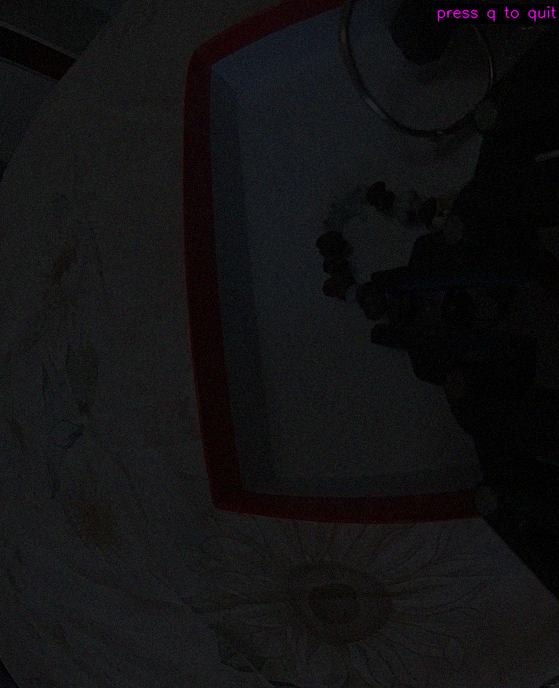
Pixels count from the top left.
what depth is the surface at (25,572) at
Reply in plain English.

37.4cm.

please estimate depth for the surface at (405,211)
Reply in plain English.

Around 12.1cm.

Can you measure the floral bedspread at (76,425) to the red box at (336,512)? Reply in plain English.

I'd say 22.5cm.

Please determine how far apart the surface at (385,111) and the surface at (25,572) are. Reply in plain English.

About 65.3cm, straight-line.

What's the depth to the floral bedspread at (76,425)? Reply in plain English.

I'd say 24.8cm.

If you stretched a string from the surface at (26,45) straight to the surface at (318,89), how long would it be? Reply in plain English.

I get 136.4cm.

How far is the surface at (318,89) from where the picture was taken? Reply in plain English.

The surface at (318,89) sits about 14.7cm away.

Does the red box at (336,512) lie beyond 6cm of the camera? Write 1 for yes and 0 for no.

1

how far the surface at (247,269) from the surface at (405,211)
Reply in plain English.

Estimated: 6.8cm.

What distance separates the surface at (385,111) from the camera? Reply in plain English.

Roughly 12.8cm.

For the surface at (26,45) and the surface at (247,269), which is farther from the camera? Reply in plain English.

Farther: the surface at (26,45)

